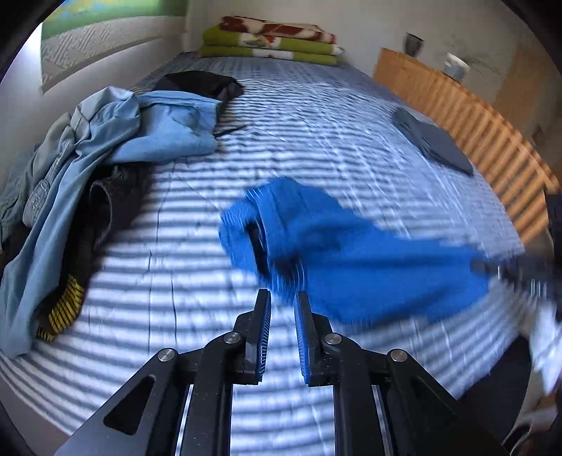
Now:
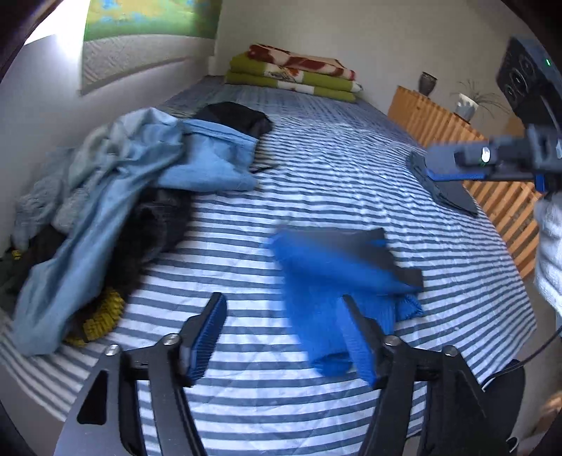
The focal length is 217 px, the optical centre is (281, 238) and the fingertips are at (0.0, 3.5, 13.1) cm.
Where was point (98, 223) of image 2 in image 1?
[53, 210]
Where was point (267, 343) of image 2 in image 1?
[226, 320]
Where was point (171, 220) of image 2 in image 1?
[119, 193]
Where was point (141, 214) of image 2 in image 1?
[92, 193]
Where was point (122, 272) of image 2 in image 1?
[77, 257]
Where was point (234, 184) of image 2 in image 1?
[191, 148]
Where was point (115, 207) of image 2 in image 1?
[68, 191]
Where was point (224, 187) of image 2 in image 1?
[181, 153]
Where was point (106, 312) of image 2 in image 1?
[67, 301]
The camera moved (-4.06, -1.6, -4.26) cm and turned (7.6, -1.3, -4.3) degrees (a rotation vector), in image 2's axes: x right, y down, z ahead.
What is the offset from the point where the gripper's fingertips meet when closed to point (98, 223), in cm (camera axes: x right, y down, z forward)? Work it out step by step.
Match in image 1: (53, 210)
Lens distortion: too large to triangulate
Depth ≈ 20.5 cm
Right of the camera ≈ -23.7 cm
Down from the camera ≈ -2.0 cm
From the fingertips = (right, down, depth) - fingertips = (-23.7, -2.0, 20.5) - (0.0, 3.5, 13.1) = (-23.7, -5.5, 7.4) cm
Between the fingers? no
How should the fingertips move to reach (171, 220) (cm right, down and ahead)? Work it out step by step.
Match in image 1: (119, 193)
Lens distortion: too large to triangulate
Depth ≈ 26.2 cm
Right of the camera ≈ -14.8 cm
Down from the camera ≈ -2.5 cm
From the fingertips = (right, down, depth) - fingertips = (-14.8, -2.5, 26.2) - (0.0, 3.5, 13.1) = (-14.8, -6.0, 13.1) cm
Between the fingers? no
